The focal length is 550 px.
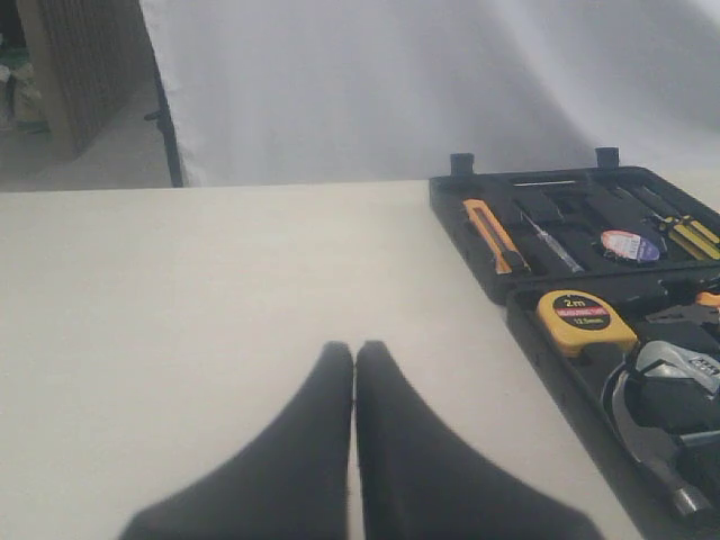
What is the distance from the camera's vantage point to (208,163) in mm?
726

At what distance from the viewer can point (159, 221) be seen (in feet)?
1.865

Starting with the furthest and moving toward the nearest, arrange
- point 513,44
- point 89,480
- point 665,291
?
point 513,44 → point 665,291 → point 89,480

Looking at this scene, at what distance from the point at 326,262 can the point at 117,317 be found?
18.3 centimetres

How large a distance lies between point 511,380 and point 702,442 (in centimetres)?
12.0

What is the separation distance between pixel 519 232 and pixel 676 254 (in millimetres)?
140

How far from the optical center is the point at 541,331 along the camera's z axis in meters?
0.394

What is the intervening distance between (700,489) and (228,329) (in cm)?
32.0

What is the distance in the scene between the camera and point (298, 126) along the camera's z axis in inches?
27.77

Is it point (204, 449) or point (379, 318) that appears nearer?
point (204, 449)

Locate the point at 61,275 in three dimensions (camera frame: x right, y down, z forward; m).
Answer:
(-0.258, 0.026, 0.486)

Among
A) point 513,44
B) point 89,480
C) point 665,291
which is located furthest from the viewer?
point 513,44

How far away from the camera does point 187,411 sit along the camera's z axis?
36.5 cm

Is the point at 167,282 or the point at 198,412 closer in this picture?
the point at 198,412

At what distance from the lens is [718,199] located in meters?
0.663

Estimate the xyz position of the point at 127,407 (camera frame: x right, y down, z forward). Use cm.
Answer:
(-15.1, 10.7, 36.7)

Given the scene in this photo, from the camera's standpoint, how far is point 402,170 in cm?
75.1

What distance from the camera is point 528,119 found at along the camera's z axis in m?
0.716

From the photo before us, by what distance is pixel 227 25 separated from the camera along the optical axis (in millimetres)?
630

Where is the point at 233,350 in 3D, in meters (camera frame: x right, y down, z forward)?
(-0.093, 0.078, 0.413)

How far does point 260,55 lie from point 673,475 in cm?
56.9

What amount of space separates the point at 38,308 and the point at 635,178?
0.609 m

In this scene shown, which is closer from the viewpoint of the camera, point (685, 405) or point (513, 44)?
point (685, 405)
